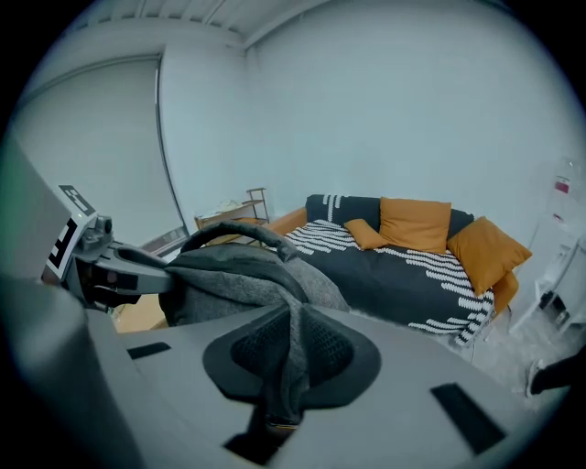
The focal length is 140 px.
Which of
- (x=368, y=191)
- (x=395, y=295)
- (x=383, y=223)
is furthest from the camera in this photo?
(x=368, y=191)

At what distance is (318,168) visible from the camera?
1.46m

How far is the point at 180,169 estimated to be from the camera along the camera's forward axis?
1118mm

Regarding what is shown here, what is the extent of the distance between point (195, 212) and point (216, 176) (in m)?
0.48

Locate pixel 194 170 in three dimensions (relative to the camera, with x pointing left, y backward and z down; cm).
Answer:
(105.7, -123.4, -69.1)

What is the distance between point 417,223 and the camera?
0.87 m

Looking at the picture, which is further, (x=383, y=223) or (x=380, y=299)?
(x=383, y=223)

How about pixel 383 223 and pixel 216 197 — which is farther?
pixel 216 197

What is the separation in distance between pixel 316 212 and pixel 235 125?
1523 mm

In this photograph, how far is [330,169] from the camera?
1386 mm

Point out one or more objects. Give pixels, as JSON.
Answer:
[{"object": "bag", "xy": [233, 276]}]

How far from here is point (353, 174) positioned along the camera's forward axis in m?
1.26

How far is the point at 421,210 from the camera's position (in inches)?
33.66

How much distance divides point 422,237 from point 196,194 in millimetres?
2140

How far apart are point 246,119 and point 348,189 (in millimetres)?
1637

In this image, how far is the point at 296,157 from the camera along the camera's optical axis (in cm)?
156.2

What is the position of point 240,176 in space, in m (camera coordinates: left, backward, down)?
(0.698, -1.692, -0.777)

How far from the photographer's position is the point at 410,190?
981 mm
